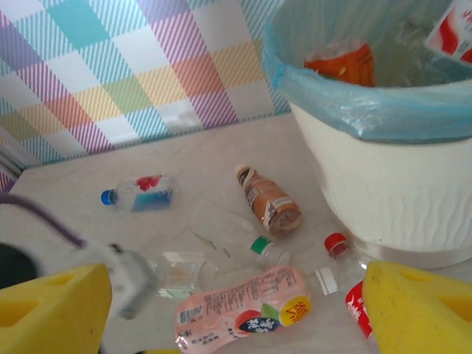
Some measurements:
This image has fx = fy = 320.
1. To close the horizontal gap between the orange bottle at (273, 207) and the gripper by moving only the orange bottle at (273, 207), should it be shifted right or left?
left
2. A crop window starts centred on the image; to move it farther from the cap at (336, 238), should it slide right or left?
left
